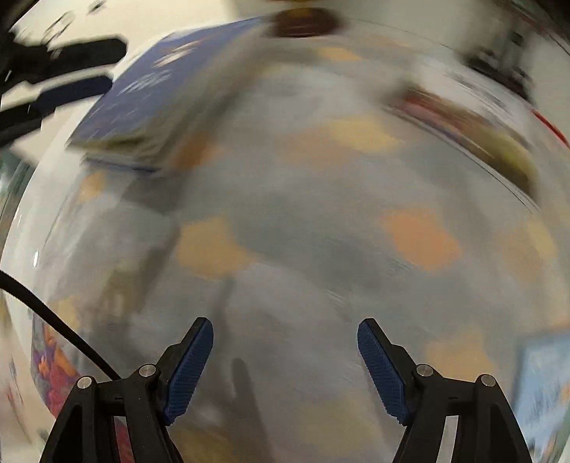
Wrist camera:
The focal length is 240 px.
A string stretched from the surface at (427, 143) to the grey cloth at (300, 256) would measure 150 millimetres.
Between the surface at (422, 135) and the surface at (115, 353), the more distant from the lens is the surface at (422, 135).
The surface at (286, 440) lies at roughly 111 millimetres from the camera.
